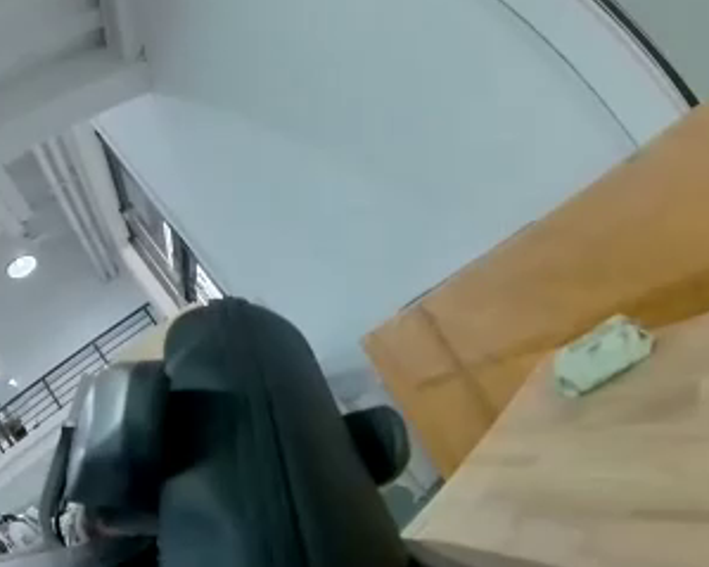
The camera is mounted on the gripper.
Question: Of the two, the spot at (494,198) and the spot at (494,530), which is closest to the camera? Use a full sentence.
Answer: Comparing the spot at (494,198) and the spot at (494,530), the smaller distance from the camera belongs to the spot at (494,530).

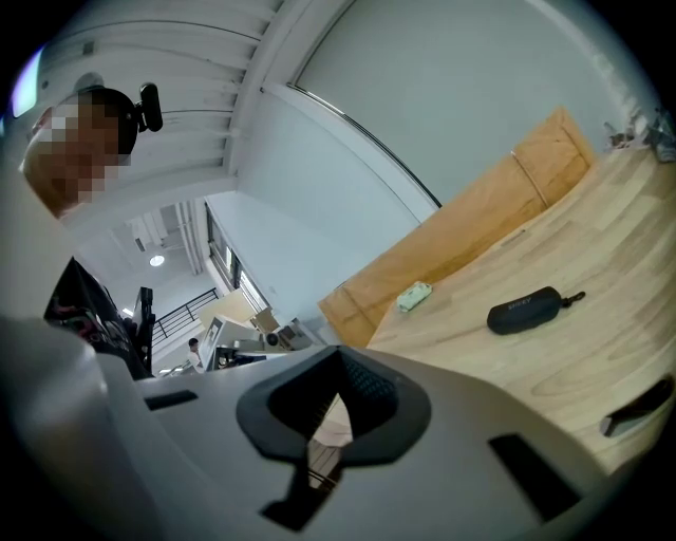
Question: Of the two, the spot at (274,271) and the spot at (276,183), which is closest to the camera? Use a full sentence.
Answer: Comparing the spot at (274,271) and the spot at (276,183), the smaller distance from the camera belongs to the spot at (276,183).

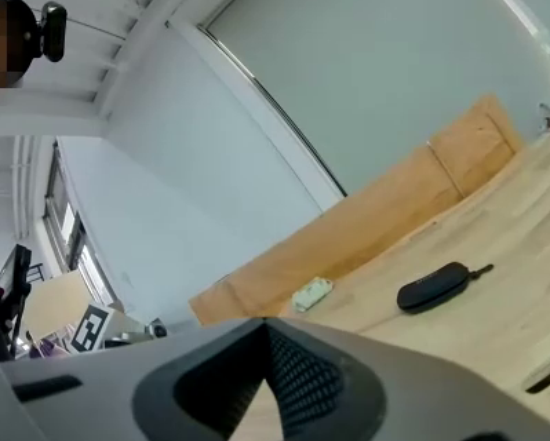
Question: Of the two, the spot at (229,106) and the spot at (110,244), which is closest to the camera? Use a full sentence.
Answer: Comparing the spot at (229,106) and the spot at (110,244), the smaller distance from the camera belongs to the spot at (229,106).

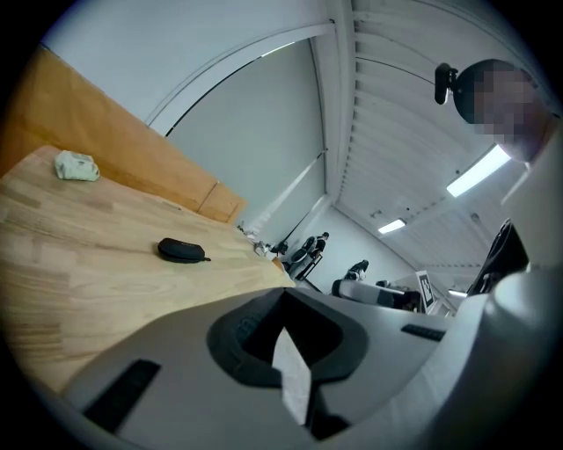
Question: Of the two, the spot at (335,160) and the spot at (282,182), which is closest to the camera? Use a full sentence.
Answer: Comparing the spot at (335,160) and the spot at (282,182), the smaller distance from the camera belongs to the spot at (282,182).

